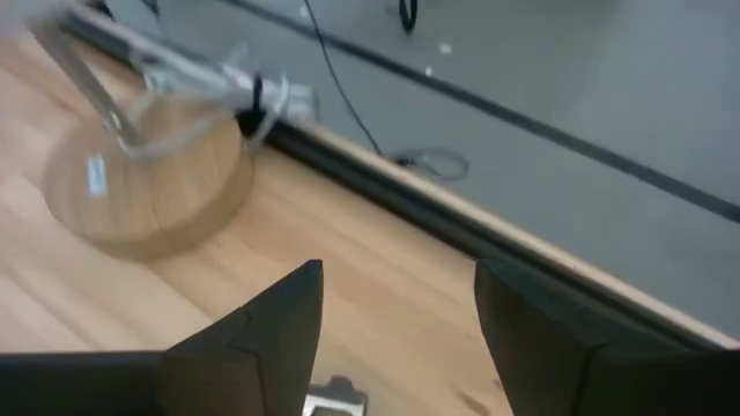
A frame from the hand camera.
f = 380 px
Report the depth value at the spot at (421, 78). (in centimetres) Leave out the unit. 153.7
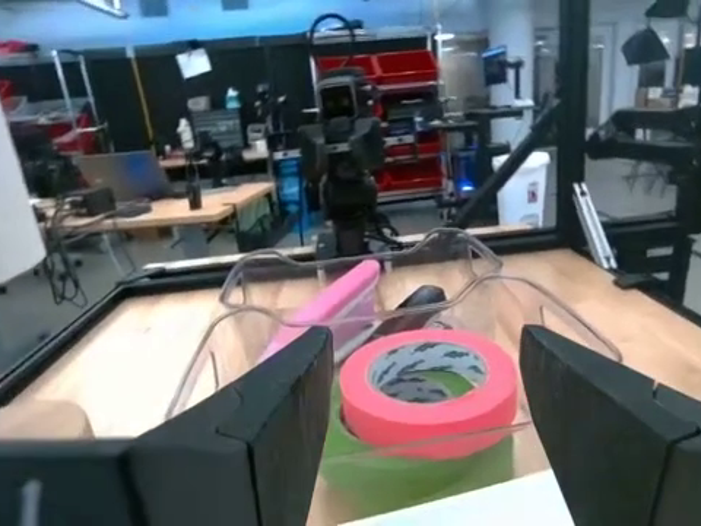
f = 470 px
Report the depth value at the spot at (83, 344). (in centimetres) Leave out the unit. 62.6
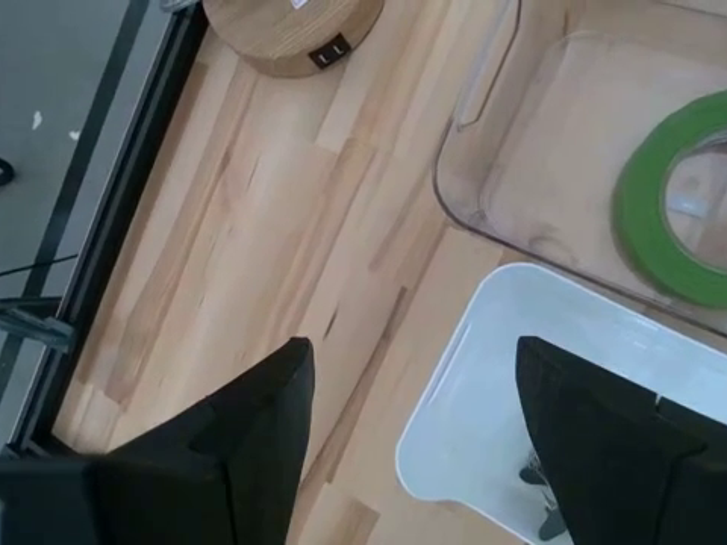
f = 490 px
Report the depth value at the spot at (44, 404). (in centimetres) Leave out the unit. 43.4
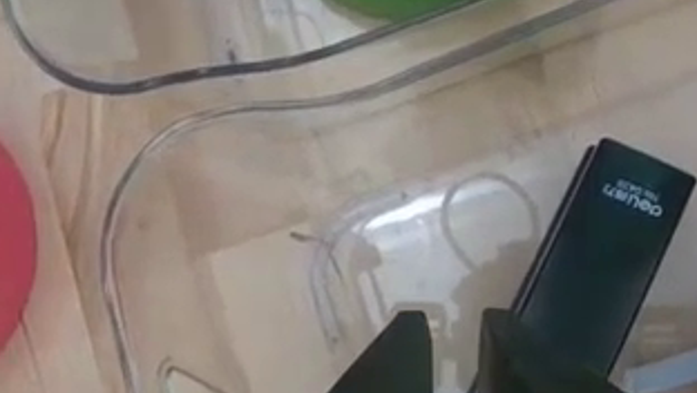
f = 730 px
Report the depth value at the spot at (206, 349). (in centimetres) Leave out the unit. 26.0
